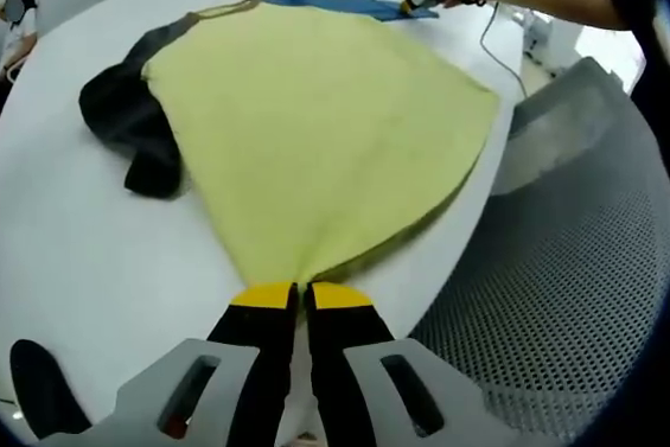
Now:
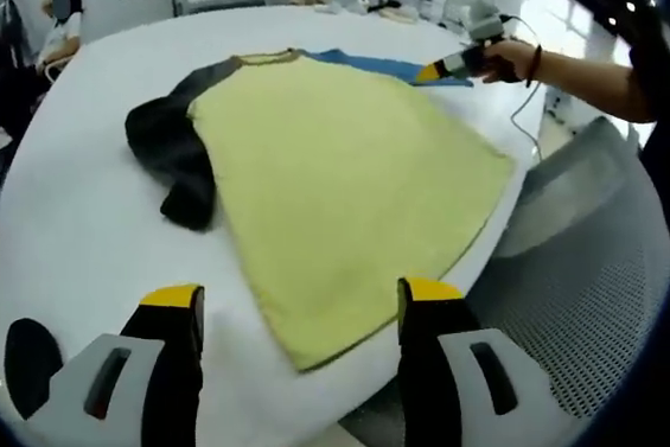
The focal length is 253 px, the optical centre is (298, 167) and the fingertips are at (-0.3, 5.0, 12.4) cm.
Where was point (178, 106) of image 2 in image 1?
[132, 70]
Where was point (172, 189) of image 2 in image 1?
[134, 159]
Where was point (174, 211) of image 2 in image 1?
[139, 183]
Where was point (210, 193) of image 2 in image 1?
[174, 156]
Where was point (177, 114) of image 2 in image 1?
[131, 79]
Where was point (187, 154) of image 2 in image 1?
[144, 118]
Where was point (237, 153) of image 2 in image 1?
[199, 108]
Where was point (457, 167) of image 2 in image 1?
[439, 101]
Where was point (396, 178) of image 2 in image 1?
[374, 114]
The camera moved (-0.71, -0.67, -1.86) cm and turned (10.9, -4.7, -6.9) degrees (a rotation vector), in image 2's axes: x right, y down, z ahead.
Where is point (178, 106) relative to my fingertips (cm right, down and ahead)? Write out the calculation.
Match in image 1: (132, 70)
Lens distortion: too large to triangulate
Depth ≈ 23.3 cm
Right of the camera ≈ -12.3 cm
Down from the camera ≈ -6.3 cm
Offset = (right, down, depth) − fingertips = (-12.3, -6.3, 23.3) − (-0.3, 5.0, 12.4) = (-12.0, -11.3, 10.9) cm
Would closing now pinch that exact spot? no
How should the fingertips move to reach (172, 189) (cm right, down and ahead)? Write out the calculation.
Match in image 1: (134, 159)
Lens distortion: too large to triangulate
Depth ≈ 17.7 cm
Right of the camera ≈ -9.7 cm
Down from the camera ≈ 1.6 cm
Offset = (right, down, depth) − fingertips = (-9.7, 1.6, 17.7) − (-0.3, 5.0, 12.4) = (-9.4, -3.4, 5.3) cm
Would closing now pinch that exact spot? no
